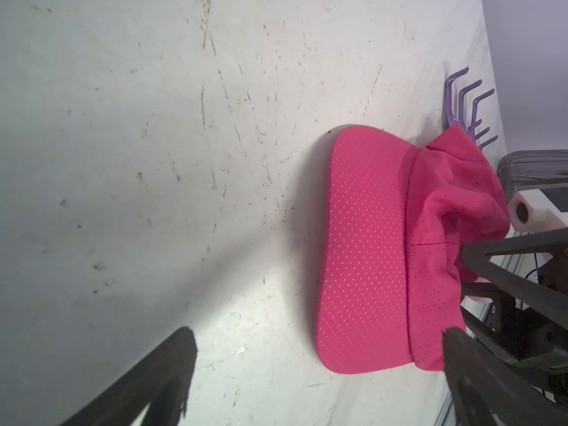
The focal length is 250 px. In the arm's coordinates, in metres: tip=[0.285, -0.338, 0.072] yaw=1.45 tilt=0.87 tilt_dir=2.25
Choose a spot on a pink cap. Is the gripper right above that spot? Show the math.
Pink cap: pixel (415, 202)
Spot straight below the gripper: (258, 308)
Error right in the picture ≈ 0.105 m
Error up in the picture ≈ 0.059 m
Picture right, in the arm's axes = (cos(yaw), sin(yaw)) = (cos(1.45), sin(1.45)) = (0.121, 0.993)
Picture up, in the arm's axes = (-sin(yaw), cos(yaw)) = (-0.993, 0.121)
Move = error right · picture right + error up · picture up = 0.105 · (0.121, 0.993) + 0.059 · (-0.993, 0.121) = (-0.046, 0.111) m
Goal = tip + move = (0.285, -0.338) + (-0.046, 0.111) = (0.239, -0.227) m
Length of the move = √((-0.046)² + 0.111²) = 0.120 m
Lined up (within 0.02 m)? 0.120 ≥ 0.02, so no
